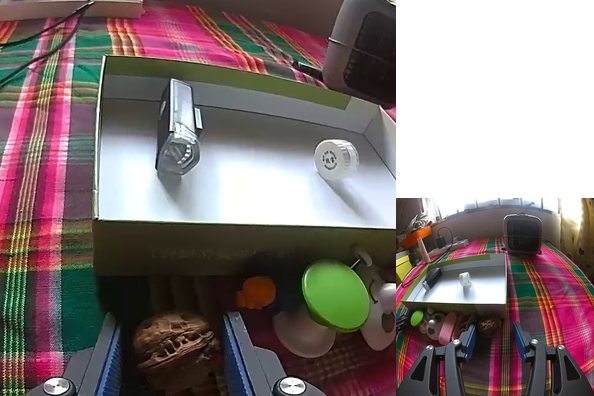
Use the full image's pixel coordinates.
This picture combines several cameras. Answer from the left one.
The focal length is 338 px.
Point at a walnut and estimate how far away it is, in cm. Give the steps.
Position in the image: (174, 349)
Endpoints: (136, 360), (218, 343)
Apparent size = sqrt((218 - 136)**2 + (360 - 343)**2) = 84 px
Real size ~ 2.8 cm
Depth = focal length * real size / apparent size = 338 * 2.8 / 84 = 11.3 cm
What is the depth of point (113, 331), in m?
0.107
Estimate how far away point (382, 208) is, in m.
0.208
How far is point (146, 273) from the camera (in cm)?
14.0
